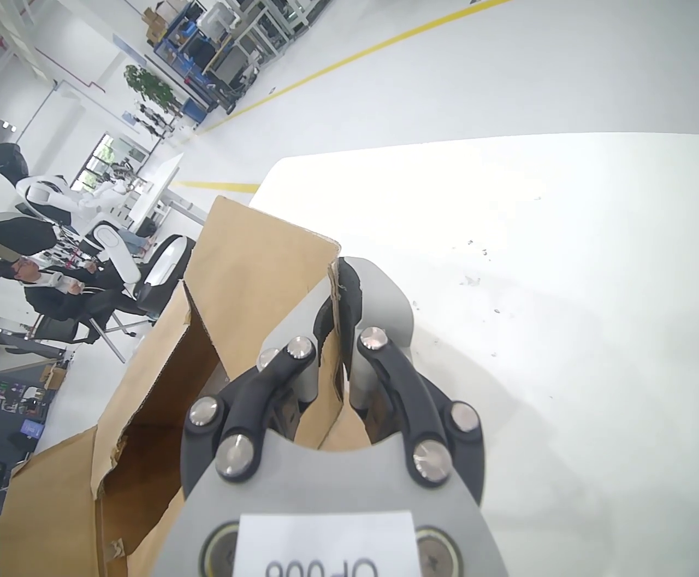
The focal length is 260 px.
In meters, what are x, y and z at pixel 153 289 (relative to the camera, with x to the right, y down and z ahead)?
(-1.336, 0.047, 1.903)

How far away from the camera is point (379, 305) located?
91 mm

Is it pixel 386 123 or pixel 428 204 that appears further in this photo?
pixel 386 123

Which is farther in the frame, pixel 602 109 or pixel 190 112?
pixel 190 112

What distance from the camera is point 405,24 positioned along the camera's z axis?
1.88 meters

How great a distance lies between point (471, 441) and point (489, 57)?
5.963 feet

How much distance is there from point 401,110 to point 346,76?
1.01 meters

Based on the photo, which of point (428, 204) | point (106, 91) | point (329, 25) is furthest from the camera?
point (106, 91)

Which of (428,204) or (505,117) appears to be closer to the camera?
(428,204)

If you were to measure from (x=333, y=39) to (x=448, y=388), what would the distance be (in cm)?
374.1

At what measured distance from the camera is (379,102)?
5.455ft

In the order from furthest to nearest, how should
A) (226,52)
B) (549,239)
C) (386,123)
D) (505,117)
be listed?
(226,52)
(386,123)
(505,117)
(549,239)

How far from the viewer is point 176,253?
2.03 metres

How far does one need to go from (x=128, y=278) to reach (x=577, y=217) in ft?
8.07

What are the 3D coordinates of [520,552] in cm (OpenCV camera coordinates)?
(13.3, 19.2, 16.7)

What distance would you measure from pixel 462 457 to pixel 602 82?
57.48 inches

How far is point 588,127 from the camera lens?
820 millimetres

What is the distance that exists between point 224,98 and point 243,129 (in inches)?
61.41

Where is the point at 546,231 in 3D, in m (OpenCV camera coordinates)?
(0.201, -0.049, 0.237)

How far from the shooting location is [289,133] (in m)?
2.40

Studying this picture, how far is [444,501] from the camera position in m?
0.05

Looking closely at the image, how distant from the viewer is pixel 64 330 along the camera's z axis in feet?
7.00

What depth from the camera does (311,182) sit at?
1.831 feet
